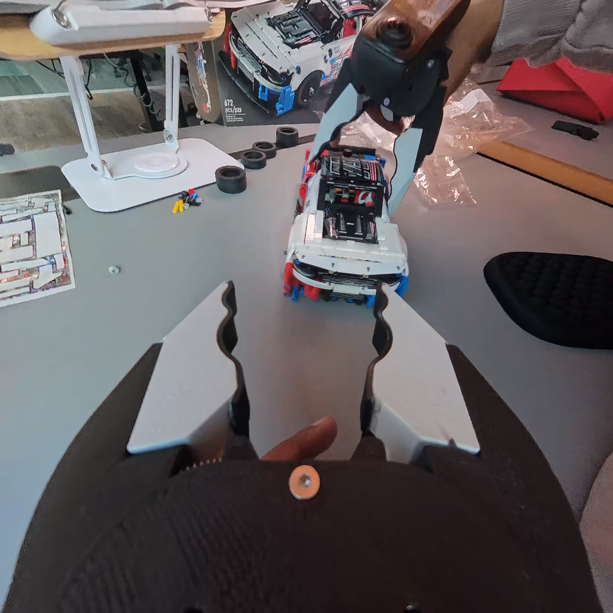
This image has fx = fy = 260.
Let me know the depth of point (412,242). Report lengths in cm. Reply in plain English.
About 33.8 centimetres.
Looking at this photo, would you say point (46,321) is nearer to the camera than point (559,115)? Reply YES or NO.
YES
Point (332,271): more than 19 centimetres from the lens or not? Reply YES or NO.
YES
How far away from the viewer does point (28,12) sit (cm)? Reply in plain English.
Looks like 20.3 centimetres.
